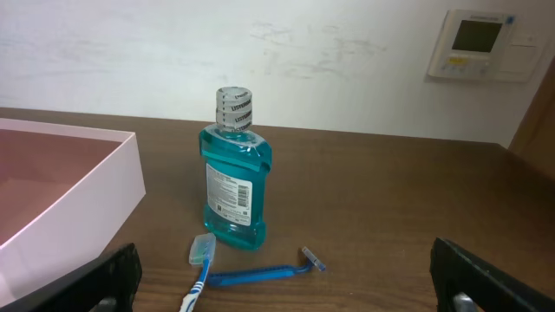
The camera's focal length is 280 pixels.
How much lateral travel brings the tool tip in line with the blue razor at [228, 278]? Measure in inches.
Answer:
left: 1.8 in
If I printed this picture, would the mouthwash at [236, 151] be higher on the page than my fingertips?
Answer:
yes
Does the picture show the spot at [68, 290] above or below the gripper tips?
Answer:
below
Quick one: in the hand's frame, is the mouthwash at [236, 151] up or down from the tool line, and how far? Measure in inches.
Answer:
down: 1.2 in
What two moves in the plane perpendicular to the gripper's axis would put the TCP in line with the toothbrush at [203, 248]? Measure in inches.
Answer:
left: 3.1 in; down: 5.7 in
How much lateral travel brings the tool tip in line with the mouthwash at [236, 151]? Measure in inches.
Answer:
left: 1.4 in
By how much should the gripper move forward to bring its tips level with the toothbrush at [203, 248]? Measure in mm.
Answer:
160 mm
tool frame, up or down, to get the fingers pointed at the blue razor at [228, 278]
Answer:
down
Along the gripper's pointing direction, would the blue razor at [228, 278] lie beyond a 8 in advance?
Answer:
no
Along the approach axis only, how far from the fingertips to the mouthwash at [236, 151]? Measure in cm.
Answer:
16.0 cm
